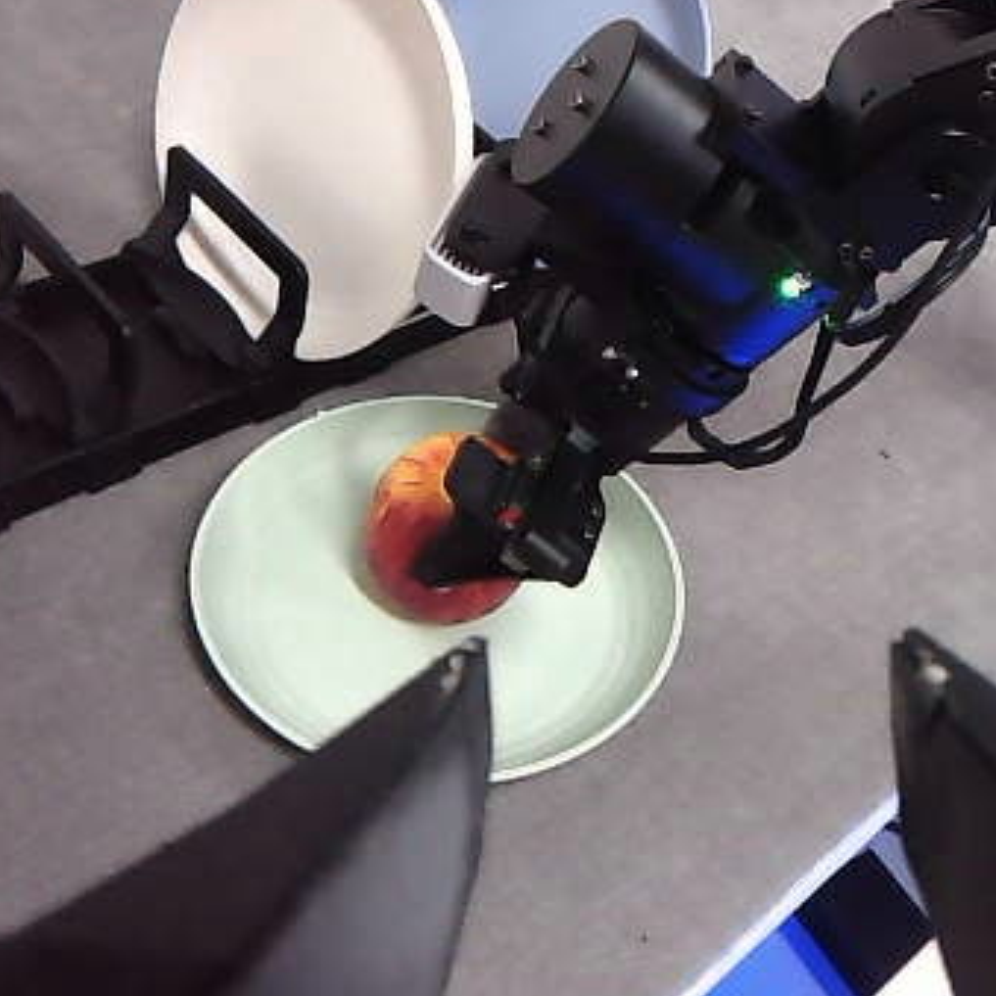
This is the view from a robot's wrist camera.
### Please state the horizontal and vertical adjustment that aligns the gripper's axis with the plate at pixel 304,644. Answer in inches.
left: 6.2 inches, down: 8.0 inches

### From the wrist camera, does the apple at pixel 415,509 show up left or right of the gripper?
left

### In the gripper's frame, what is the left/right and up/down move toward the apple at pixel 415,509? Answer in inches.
left: 4.3 inches, down: 5.7 inches

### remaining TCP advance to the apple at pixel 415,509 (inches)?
14.0 inches

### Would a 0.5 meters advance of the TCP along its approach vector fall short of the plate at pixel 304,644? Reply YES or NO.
NO

